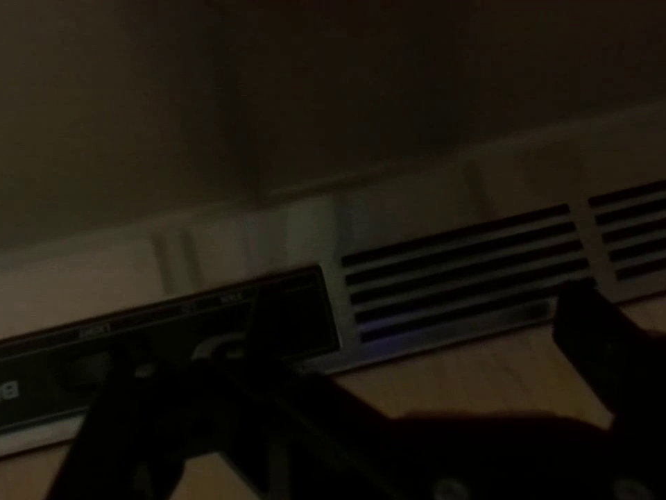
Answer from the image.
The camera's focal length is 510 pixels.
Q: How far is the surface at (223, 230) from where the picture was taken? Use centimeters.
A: 17.4
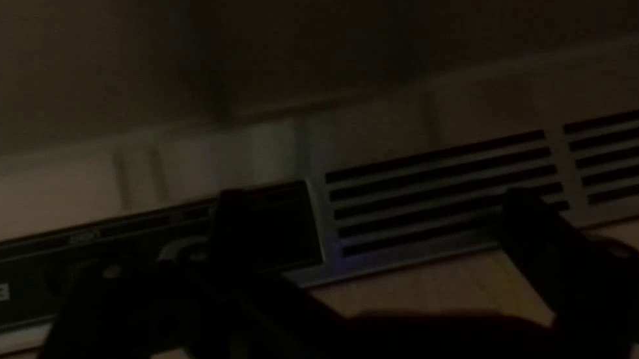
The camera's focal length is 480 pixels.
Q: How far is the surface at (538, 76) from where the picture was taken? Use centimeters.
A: 18.0
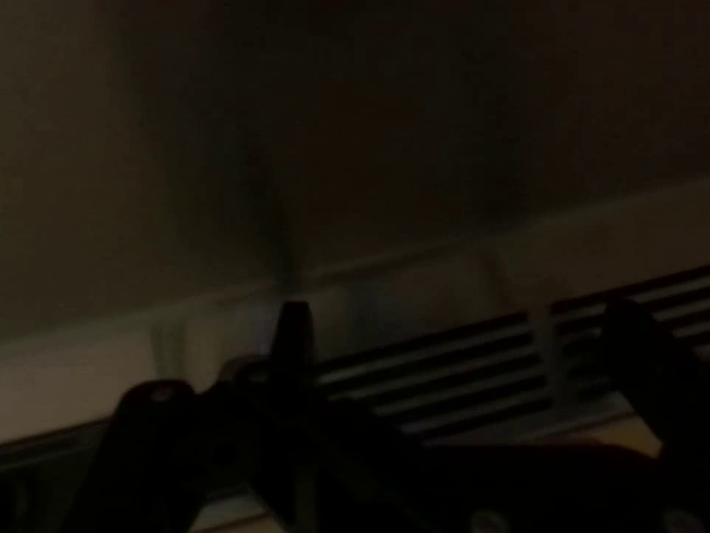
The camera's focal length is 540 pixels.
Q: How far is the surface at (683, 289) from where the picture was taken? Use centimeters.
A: 17.2
